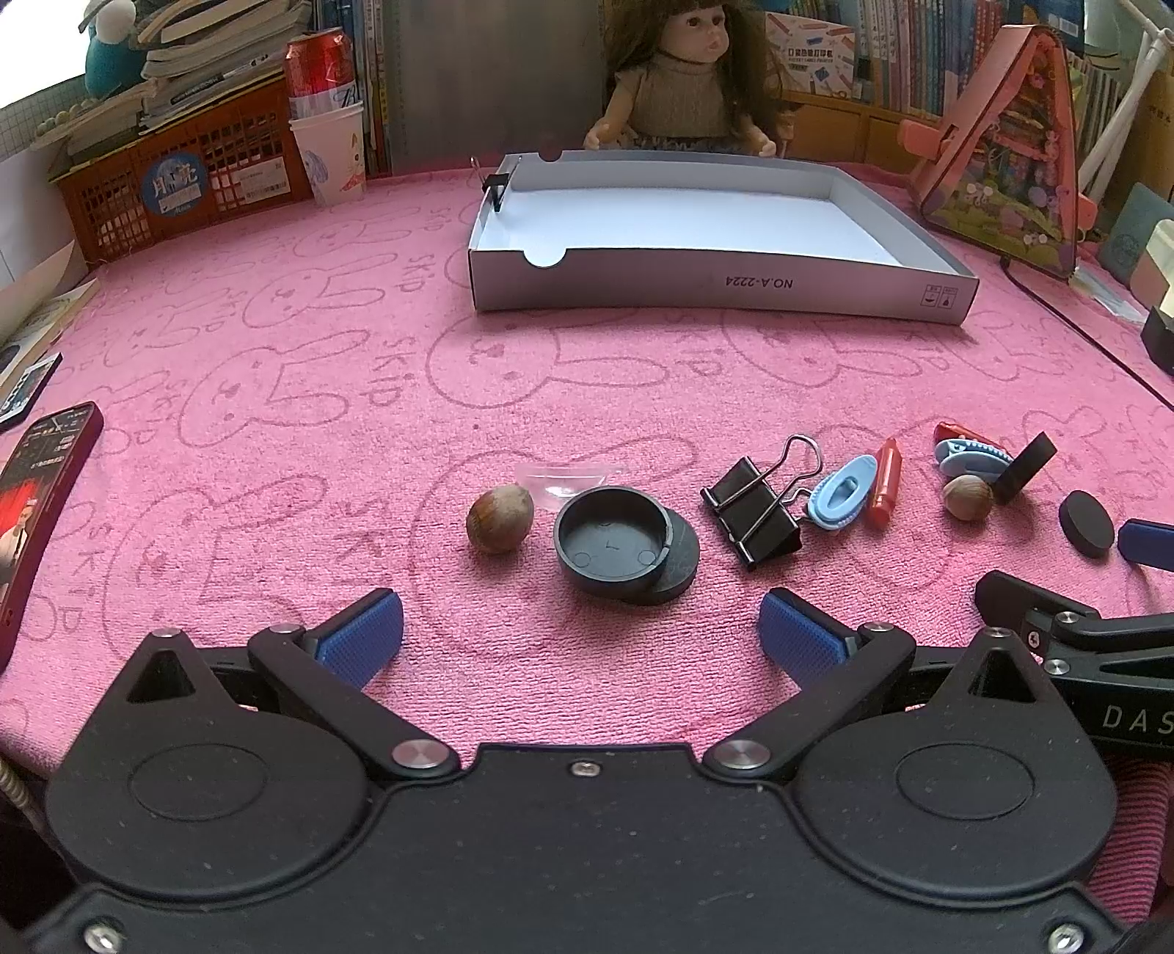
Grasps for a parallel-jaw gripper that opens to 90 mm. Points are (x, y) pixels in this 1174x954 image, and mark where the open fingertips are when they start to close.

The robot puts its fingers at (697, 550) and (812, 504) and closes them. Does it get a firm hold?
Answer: Yes

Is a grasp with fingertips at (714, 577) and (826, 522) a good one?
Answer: No

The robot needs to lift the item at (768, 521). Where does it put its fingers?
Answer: [[704, 449], [806, 594]]

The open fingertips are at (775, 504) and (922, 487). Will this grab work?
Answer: No

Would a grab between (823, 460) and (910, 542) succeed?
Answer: Yes

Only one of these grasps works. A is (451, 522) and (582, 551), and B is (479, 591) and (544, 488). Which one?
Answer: B

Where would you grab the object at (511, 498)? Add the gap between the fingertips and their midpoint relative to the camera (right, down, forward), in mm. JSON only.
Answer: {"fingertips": [[495, 465], [516, 618]], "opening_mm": 63, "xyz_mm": [-26, 23, 173]}

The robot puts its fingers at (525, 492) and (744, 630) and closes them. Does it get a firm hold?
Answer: No

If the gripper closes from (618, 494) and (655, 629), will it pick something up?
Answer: Yes

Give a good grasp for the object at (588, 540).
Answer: [[509, 593], [736, 520]]

